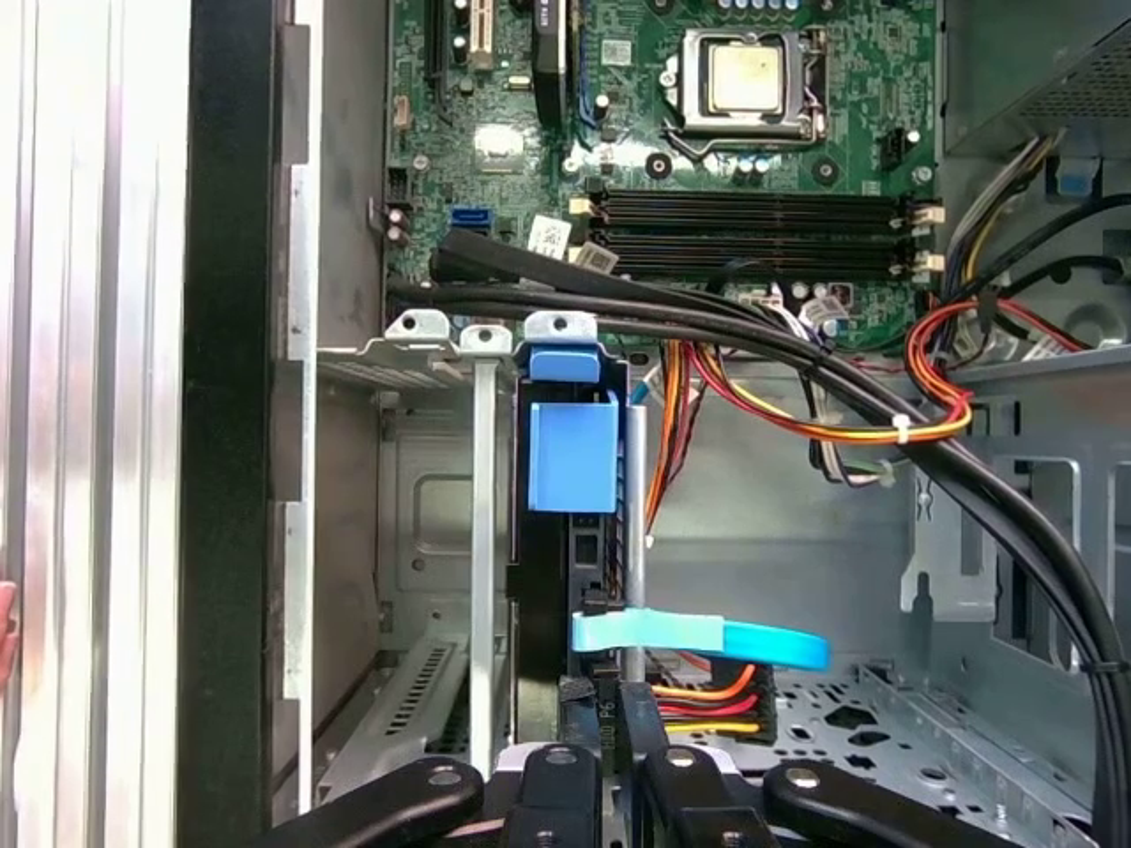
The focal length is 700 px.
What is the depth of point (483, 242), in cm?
24.5
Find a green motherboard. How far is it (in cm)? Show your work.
Pixel: (469, 140)
Endpoints: (389, 139), (933, 139)
Apparent span = 933 - 389 = 544 px
Physical span ≈ 24.6 cm
Distance = focal length × physical span / apparent span = 700 × 24.6 / 544 = 31.7 cm
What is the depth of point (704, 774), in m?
0.105
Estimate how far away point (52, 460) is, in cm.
32.4
